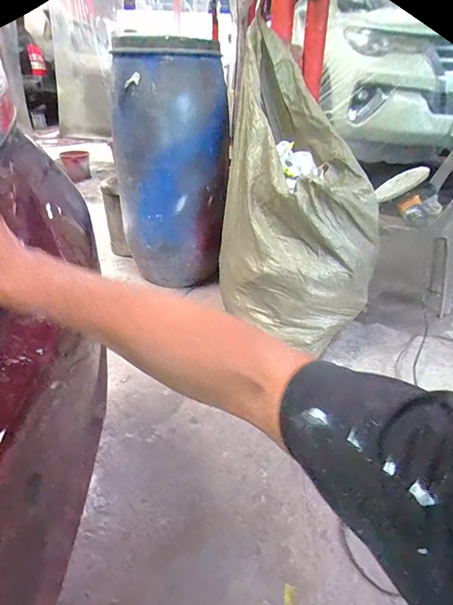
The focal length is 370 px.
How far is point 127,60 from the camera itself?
1233mm

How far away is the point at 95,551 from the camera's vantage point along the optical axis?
0.790 meters

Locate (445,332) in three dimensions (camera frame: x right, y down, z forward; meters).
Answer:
(0.927, 0.127, 1.586)

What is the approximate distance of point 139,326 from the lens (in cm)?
30.2

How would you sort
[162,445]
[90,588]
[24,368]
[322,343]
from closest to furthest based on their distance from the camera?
[24,368] → [90,588] → [162,445] → [322,343]

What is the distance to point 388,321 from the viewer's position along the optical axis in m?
1.666

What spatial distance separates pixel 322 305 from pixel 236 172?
1.828ft

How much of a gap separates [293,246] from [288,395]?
969 millimetres

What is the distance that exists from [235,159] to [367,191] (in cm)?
46.8

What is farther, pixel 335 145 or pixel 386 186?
pixel 386 186

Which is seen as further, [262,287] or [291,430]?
[262,287]

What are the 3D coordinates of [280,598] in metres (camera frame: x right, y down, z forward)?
(0.107, 0.581, 0.736)

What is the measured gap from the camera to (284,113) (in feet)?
4.358

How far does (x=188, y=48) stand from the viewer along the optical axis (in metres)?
1.199

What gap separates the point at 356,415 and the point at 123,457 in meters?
0.875

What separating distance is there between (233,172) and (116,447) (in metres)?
0.984

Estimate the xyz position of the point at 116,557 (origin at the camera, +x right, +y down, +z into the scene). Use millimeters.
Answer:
(-233, 537, 790)

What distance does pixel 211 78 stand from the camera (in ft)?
4.313

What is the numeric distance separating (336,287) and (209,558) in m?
0.830

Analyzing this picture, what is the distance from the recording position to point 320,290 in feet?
3.986

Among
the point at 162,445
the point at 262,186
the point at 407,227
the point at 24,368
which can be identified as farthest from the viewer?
the point at 407,227

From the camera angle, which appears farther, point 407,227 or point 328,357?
point 407,227

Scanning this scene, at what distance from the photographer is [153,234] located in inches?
60.19
